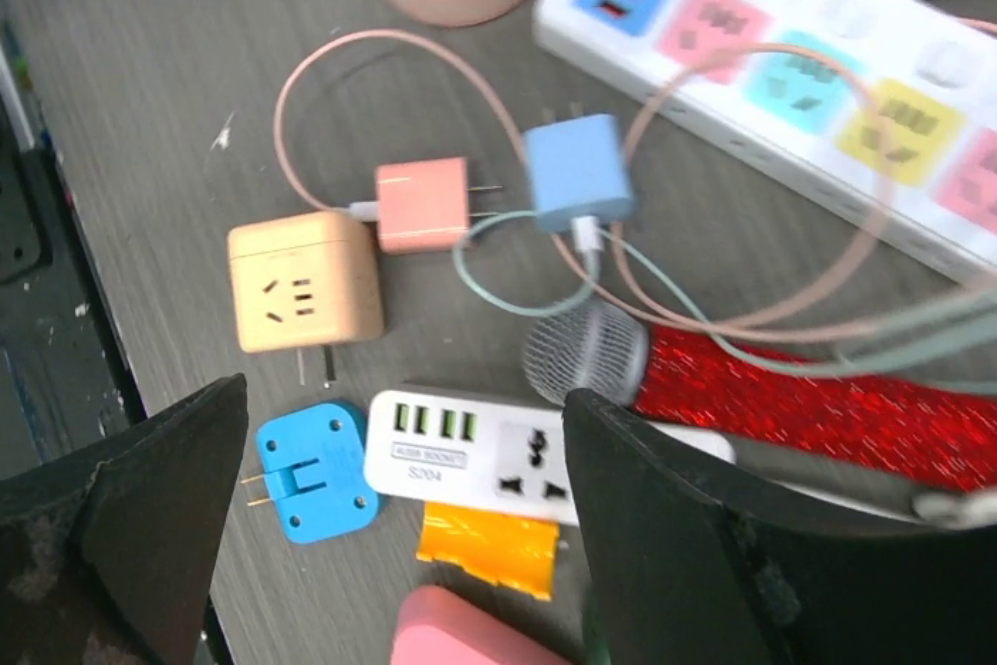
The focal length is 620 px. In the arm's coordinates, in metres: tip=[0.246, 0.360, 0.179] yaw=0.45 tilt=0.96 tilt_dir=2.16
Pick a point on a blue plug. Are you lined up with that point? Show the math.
Blue plug: at (308, 444)
Spot straight below the gripper: (470, 379)
Offset right in the image ≈ -0.080 m
Offset up in the image ≈ -0.034 m
Image right, in the arm's axes = (cos(yaw), sin(yaw)) = (cos(0.45), sin(0.45)) = (0.900, 0.435)
Image up, in the arm's axes = (-sin(yaw), cos(yaw)) = (-0.435, 0.900)
Move = offset right × image right + offset up × image up = -0.080 × (0.900, 0.435) + (-0.034) × (-0.435, 0.900) = (-0.057, -0.065) m
Target = tip + move = (0.246, 0.360) + (-0.057, -0.065) = (0.189, 0.295) m
Distance to move = √((-0.057)² + (-0.065)²) = 0.086 m
Lined up (within 0.02 m)? 0.086 ≥ 0.02, so no
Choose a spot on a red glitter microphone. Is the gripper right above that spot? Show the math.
Red glitter microphone: at (899, 426)
Spot straight below the gripper: (470, 379)
Offset right in the image ≈ 0.173 m
Offset up in the image ≈ -0.016 m
Image right, in the arm's axes = (cos(yaw), sin(yaw)) = (cos(0.45), sin(0.45)) = (0.900, 0.435)
Image up, in the arm's axes = (-sin(yaw), cos(yaw)) = (-0.435, 0.900)
Move = offset right × image right + offset up × image up = 0.173 × (0.900, 0.435) + (-0.016) × (-0.435, 0.900) = (0.163, 0.061) m
Target = tip + move = (0.246, 0.360) + (0.163, 0.061) = (0.409, 0.421) m
Distance to move = √(0.163² + 0.061²) = 0.174 m
Lined up (within 0.02 m)? 0.174 ≥ 0.02, so no
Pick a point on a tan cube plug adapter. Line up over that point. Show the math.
Tan cube plug adapter: at (300, 259)
Spot straight below the gripper: (470, 379)
Offset right in the image ≈ -0.068 m
Offset up in the image ≈ 0.053 m
Image right, in the arm's axes = (cos(yaw), sin(yaw)) = (cos(0.45), sin(0.45)) = (0.900, 0.435)
Image up, in the arm's axes = (-sin(yaw), cos(yaw)) = (-0.435, 0.900)
Move = offset right × image right + offset up × image up = -0.068 × (0.900, 0.435) + 0.053 × (-0.435, 0.900) = (-0.084, 0.018) m
Target = tip + move = (0.246, 0.360) + (-0.084, 0.018) = (0.162, 0.378) m
Distance to move = √((-0.084)² + 0.018²) = 0.086 m
Lined up already (within 0.02 m)? 0.086 ≥ 0.02, so no
